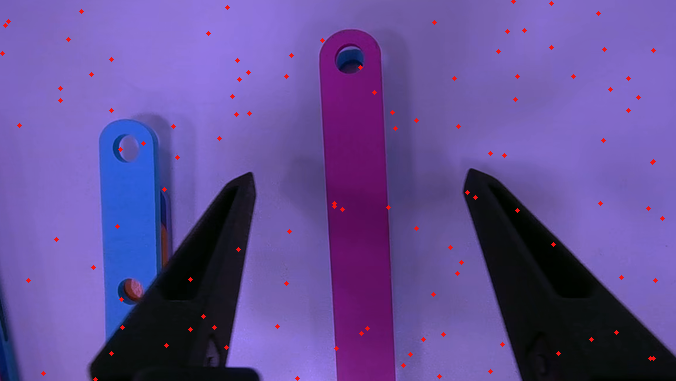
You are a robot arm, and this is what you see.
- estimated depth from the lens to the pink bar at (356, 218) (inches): 4.8
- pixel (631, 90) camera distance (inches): 5.0
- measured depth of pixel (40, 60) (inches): 5.6
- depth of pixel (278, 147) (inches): 5.4
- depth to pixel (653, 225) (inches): 5.0
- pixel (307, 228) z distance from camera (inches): 5.4
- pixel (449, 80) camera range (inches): 5.2
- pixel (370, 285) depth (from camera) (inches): 4.8
